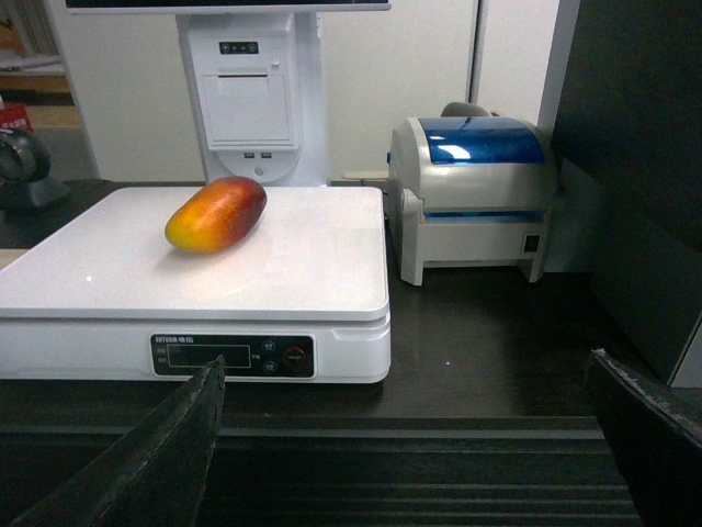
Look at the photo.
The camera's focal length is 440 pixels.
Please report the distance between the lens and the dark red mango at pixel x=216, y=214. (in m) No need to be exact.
0.41
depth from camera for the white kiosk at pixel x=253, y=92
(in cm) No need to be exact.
57
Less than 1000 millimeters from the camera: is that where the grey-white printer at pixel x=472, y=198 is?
Yes
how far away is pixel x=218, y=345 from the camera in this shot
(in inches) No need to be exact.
14
